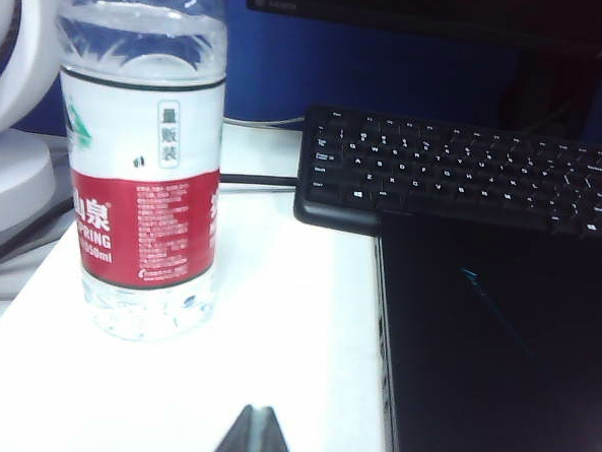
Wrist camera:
From the lens, point (x=459, y=358) is about 21.4 cm away.
From the lens, point (x=309, y=211) is about 34.7 cm away.
From the lens, point (x=208, y=139) is about 18.9 cm away.
From the lens, point (x=249, y=302) is about 26.7 cm away.
From the lens, point (x=483, y=305) is about 25.0 cm away.
From the lens, point (x=288, y=156) is about 46.6 cm away.
Point (x=8, y=234) has a depth from the camera of 33.3 cm.
